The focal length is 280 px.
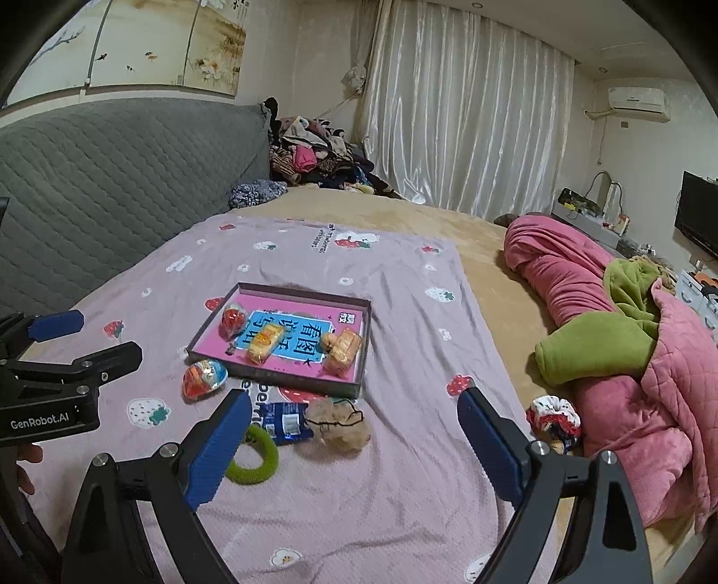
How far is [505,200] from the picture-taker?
2413mm

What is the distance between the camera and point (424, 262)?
0.819 meters

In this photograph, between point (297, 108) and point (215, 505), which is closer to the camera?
point (215, 505)

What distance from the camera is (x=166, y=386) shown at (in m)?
0.362

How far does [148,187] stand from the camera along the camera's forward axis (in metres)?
0.693

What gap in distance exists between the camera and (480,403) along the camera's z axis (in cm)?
9.7

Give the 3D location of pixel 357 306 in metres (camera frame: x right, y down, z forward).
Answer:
(0.002, -0.017, 0.587)

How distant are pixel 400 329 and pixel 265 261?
1.339 feet

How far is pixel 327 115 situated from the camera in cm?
217.2

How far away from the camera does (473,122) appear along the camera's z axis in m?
1.986

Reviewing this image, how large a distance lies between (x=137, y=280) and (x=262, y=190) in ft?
3.017

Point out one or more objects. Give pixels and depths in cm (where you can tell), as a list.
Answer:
- patterned scrunchie (554, 416): 33.1 cm
- blue wrapper (285, 421): 33.0 cm
- green fuzzy ring (256, 458)
- tan plush (341, 425): 29.2 cm
- shallow pink-lined tray (365, 323): 55.5 cm

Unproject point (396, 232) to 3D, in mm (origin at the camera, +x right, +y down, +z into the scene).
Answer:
(155, -311, 1018)

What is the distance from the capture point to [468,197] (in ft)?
7.978

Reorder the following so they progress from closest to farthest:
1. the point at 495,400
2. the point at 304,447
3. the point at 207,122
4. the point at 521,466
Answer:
the point at 521,466, the point at 304,447, the point at 495,400, the point at 207,122

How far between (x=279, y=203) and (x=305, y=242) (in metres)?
0.602

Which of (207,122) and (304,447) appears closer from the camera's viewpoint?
(304,447)

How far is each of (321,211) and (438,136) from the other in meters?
1.732
